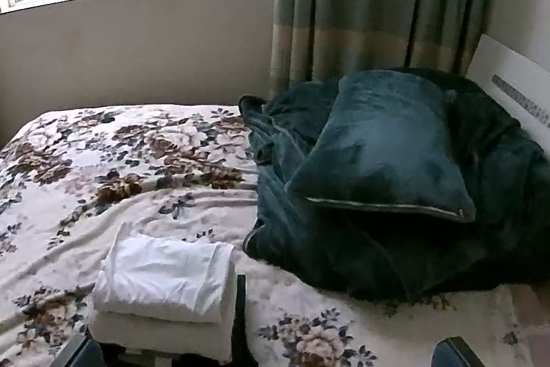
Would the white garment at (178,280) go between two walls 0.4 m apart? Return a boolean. True
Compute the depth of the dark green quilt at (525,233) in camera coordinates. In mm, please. Looks like 869 mm.
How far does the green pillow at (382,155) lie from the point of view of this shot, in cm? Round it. It's roughly 91 cm from the lens.
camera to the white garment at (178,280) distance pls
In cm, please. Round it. The depth is 74 cm.
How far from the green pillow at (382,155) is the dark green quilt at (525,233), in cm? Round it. My estimate is 44 cm.
